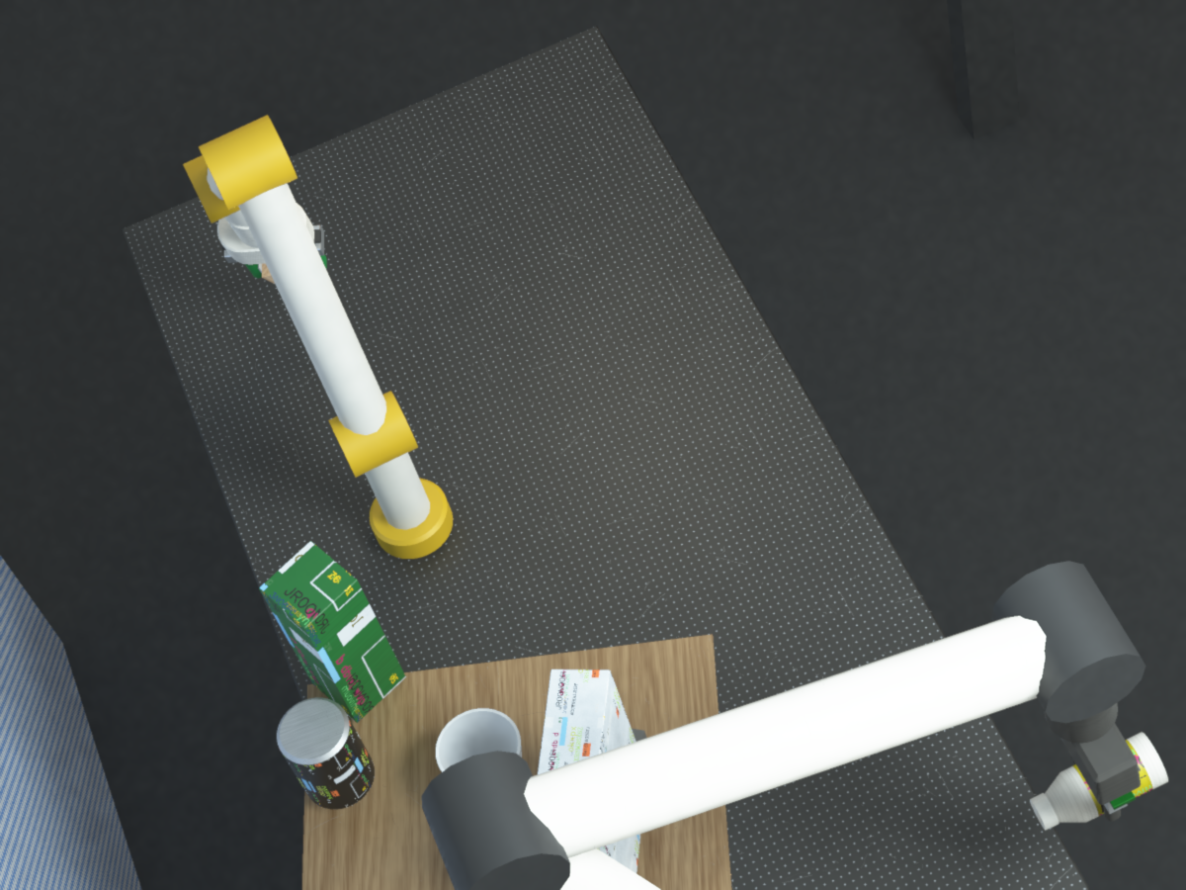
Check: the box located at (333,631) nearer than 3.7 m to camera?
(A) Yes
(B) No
A
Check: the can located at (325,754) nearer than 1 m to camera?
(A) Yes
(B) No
B
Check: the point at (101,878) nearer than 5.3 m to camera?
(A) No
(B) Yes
B
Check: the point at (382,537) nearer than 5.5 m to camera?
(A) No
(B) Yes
B
